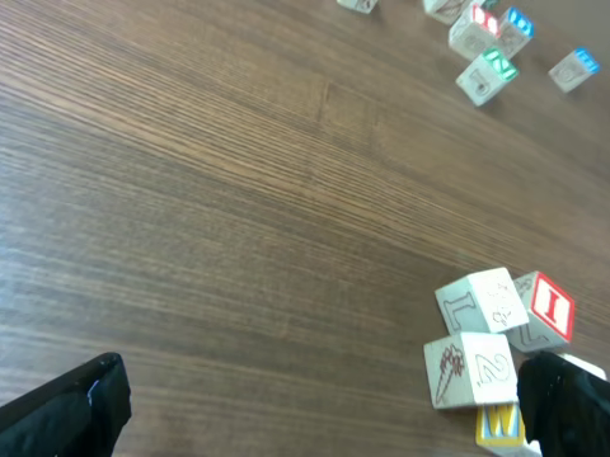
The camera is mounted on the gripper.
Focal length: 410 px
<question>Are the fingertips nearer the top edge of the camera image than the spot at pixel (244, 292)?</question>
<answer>no</answer>
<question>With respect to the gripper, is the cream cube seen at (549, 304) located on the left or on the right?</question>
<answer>right</answer>
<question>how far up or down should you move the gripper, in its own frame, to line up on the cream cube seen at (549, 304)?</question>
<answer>down: 60 millimeters</answer>
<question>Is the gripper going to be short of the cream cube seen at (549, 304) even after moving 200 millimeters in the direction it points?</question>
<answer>no</answer>
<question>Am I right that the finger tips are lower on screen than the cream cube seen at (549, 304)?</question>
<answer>yes</answer>
